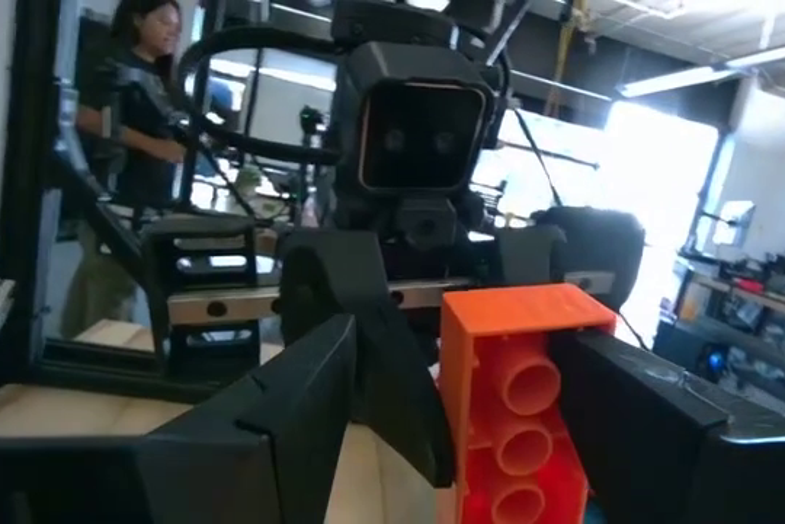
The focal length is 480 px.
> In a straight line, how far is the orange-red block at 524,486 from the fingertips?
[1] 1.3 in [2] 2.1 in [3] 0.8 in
[1]
